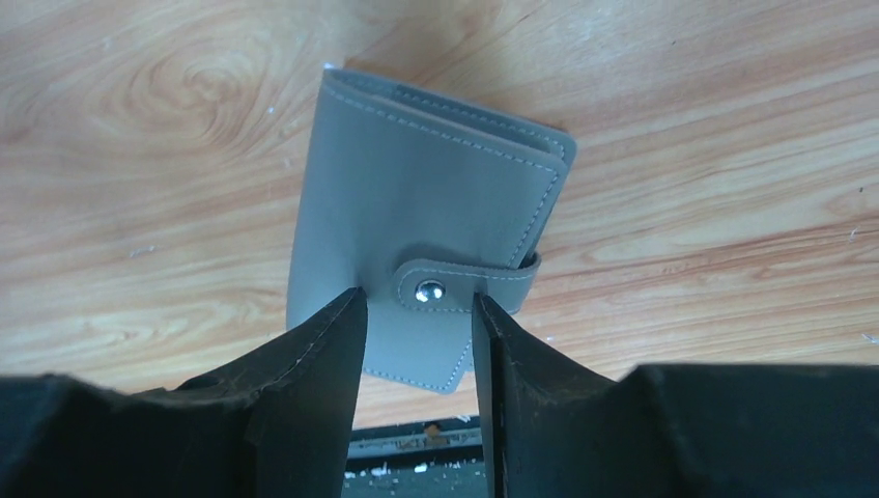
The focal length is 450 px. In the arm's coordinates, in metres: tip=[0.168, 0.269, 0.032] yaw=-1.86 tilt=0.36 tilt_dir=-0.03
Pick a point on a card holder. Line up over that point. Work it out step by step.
Card holder: at (437, 173)
Where the gripper would land: (419, 293)
Gap right in the picture ≈ 0.006 m
Gap up in the picture ≈ 0.042 m
Picture right, in the arm's axes = (cos(yaw), sin(yaw)) = (cos(-1.86), sin(-1.86)) = (-0.285, -0.958)
Picture up, in the arm's axes = (-sin(yaw), cos(yaw)) = (0.958, -0.285)
Move = gap right × picture right + gap up × picture up = 0.006 × (-0.285, -0.958) + 0.042 × (0.958, -0.285) = (0.039, -0.018) m
Target = tip + move = (0.168, 0.269) + (0.039, -0.018) = (0.207, 0.251) m
Distance to move = √(0.039² + (-0.018)²) = 0.043 m
Lined up before the move (within 0.02 m)? 0.043 ≥ 0.02, so no
